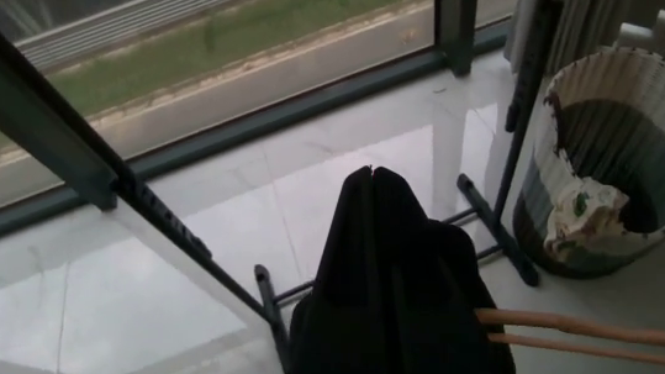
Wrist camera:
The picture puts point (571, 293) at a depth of 1.08 metres.
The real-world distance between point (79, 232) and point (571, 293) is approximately 1.61 metres.
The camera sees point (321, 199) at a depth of 1.38 metres.
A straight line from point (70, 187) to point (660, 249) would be 1.82 metres long.
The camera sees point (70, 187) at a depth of 1.37 metres.
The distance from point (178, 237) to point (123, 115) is 0.93 metres.
